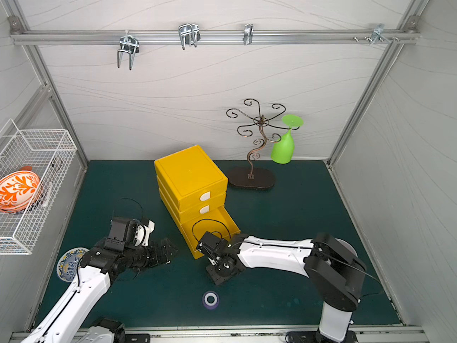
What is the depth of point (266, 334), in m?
0.782
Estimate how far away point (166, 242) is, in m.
0.720
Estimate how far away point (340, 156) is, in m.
1.218
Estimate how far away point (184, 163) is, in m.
0.934
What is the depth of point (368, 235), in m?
1.034
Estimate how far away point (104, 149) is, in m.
1.217
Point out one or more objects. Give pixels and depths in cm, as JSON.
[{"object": "green plastic wine glass", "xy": [282, 151], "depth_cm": 97.6}, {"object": "bronze scrollwork cup stand", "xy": [248, 177], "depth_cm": 115.8}]
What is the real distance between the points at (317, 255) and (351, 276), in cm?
6.7
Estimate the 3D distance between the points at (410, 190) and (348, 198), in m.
0.351
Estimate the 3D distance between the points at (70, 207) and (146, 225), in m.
0.562
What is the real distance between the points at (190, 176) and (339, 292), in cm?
55.9
